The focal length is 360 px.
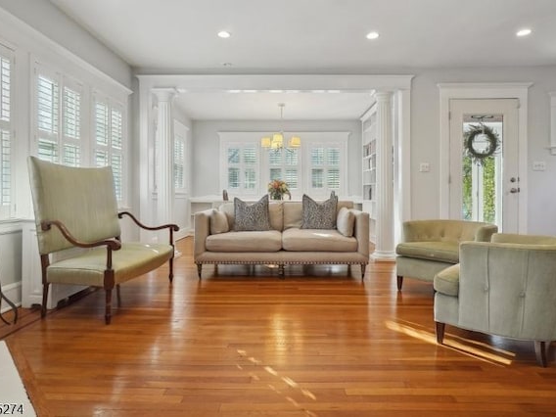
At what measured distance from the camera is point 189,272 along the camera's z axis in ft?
14.3

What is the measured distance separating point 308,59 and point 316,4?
1.31 m

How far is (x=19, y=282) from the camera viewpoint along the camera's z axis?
305cm

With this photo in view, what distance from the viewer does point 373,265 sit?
15.4ft

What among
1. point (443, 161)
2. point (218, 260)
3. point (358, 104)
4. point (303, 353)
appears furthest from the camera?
point (358, 104)

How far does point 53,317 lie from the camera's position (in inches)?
110

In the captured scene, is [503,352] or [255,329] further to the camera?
[255,329]

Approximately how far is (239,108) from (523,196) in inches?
200

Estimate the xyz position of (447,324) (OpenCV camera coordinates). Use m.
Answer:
(1.14, 0.78, 2.39)

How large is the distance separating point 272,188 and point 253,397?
428 cm

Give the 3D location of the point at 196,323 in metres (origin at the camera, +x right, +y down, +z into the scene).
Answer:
(-0.60, 0.84, 2.66)

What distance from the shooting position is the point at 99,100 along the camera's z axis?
428 cm

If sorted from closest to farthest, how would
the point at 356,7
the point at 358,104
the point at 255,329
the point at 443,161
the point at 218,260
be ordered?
the point at 255,329
the point at 356,7
the point at 218,260
the point at 443,161
the point at 358,104

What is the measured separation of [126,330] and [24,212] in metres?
1.52

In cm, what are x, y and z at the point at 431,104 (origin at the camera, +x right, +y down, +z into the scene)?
(211, -143, 492)

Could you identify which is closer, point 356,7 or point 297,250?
point 356,7

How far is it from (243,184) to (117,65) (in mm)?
4173

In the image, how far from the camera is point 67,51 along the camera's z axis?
360cm

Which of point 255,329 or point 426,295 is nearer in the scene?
point 255,329

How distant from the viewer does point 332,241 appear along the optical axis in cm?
402

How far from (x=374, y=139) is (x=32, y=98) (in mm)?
5487

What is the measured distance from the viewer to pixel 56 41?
3.48m

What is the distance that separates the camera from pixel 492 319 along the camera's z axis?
2.04m
